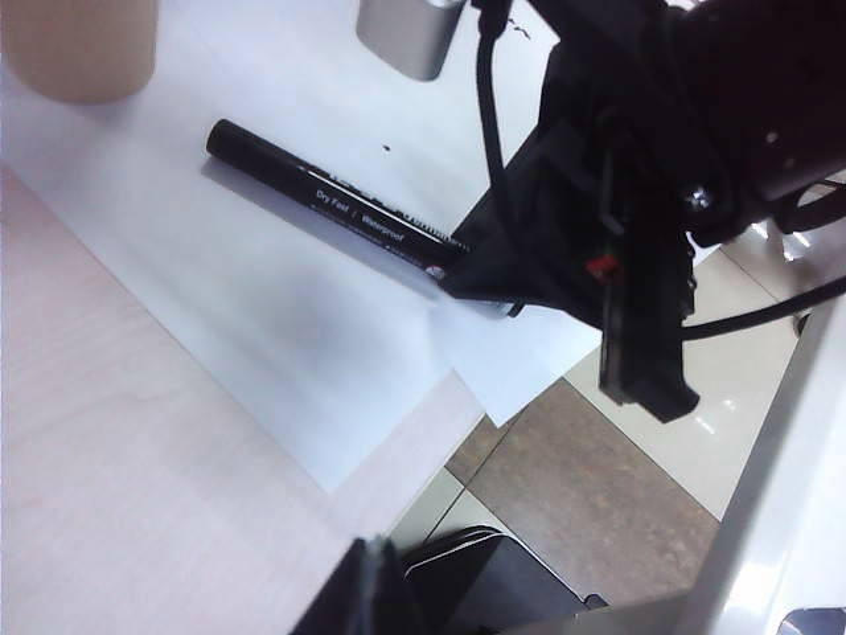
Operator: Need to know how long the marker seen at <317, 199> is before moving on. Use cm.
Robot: 10.3 cm or so.
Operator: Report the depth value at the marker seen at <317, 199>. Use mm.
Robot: The camera is 233 mm from the marker seen at <317, 199>.
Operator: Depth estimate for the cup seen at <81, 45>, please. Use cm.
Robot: About 20.0 cm.
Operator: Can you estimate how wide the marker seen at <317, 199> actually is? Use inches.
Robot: 0.5 in
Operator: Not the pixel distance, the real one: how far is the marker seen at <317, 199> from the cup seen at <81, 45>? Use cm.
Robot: approx 9.1 cm
